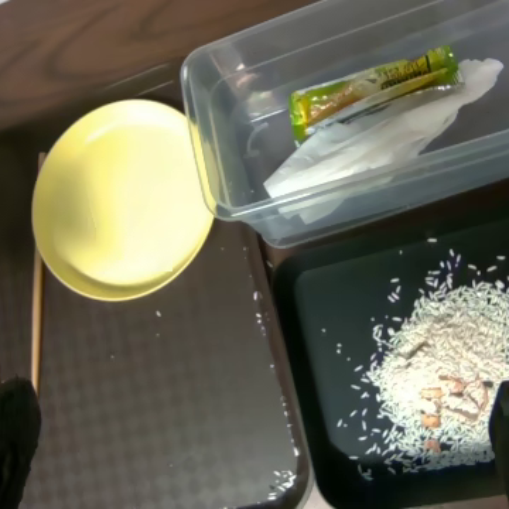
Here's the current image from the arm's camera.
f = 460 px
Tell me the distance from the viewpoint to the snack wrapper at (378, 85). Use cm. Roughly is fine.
I'd say 36cm.

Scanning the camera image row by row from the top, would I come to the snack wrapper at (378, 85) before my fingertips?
Yes.

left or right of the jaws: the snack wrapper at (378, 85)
Easy: right.

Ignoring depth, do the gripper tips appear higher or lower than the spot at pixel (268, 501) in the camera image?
In the camera image, the gripper tips appear higher than the spot at pixel (268, 501).

